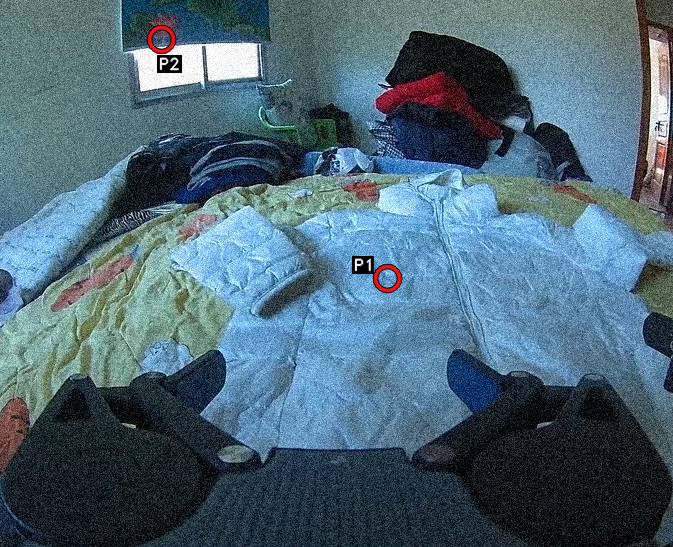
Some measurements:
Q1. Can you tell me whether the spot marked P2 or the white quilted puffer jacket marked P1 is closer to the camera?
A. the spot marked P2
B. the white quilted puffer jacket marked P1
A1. B

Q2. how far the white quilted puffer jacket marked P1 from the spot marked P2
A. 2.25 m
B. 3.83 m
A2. A

